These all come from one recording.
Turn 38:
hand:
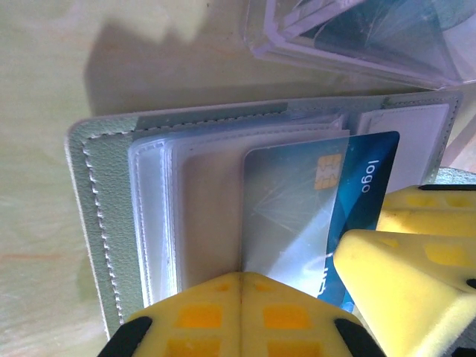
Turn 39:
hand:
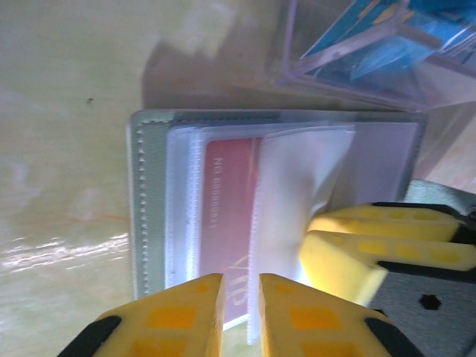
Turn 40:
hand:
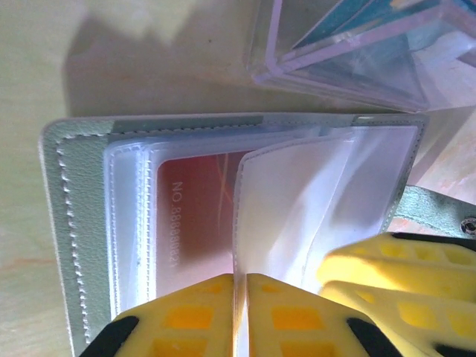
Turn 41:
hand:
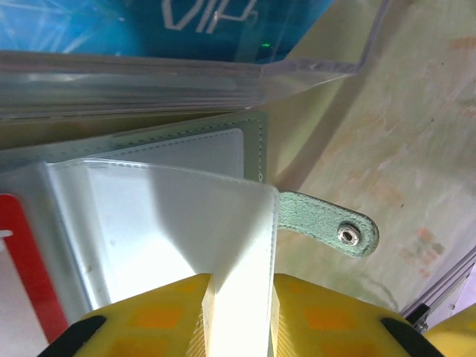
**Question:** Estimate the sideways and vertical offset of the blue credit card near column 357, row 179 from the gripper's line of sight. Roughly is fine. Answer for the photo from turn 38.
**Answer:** right by 4 centimeters, up by 3 centimeters

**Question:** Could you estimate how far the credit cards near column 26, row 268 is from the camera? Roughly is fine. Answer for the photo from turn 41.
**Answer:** 8 centimeters

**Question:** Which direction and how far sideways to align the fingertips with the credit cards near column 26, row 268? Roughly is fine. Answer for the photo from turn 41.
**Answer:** left by 6 centimeters

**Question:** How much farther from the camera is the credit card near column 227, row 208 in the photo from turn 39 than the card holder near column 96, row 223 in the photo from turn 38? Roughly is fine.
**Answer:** 4 centimeters

